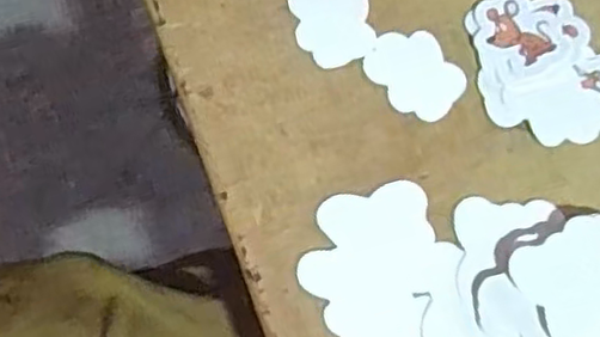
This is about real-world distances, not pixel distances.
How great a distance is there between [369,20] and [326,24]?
1.9 cm

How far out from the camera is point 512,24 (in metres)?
0.348

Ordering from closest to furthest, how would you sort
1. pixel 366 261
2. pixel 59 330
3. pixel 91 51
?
pixel 366 261, pixel 59 330, pixel 91 51

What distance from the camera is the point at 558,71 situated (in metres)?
0.342

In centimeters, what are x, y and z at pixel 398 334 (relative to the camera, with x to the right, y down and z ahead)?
(3.7, 6.3, 30.8)

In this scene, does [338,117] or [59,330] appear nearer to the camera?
[338,117]

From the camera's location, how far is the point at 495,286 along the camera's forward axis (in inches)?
12.33

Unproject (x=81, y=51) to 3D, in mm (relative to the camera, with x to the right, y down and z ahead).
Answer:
(-324, -173, 1170)

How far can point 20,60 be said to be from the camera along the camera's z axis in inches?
45.64

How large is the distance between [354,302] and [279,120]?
0.262ft

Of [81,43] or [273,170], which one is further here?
[81,43]

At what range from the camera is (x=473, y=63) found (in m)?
0.345

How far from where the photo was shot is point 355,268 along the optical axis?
31.5 cm

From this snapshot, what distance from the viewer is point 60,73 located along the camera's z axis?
1.158 m

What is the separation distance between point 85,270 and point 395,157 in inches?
8.08

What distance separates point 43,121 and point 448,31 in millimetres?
894

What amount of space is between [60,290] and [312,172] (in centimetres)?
18.5

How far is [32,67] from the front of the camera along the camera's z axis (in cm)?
115.8

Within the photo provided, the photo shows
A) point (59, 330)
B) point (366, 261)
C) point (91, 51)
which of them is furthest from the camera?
point (91, 51)

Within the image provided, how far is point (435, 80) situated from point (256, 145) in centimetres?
8.1

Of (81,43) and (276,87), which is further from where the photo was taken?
(81,43)

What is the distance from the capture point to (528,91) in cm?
33.9

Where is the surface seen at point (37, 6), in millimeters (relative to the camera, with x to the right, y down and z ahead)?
(-396, -245, 1184)
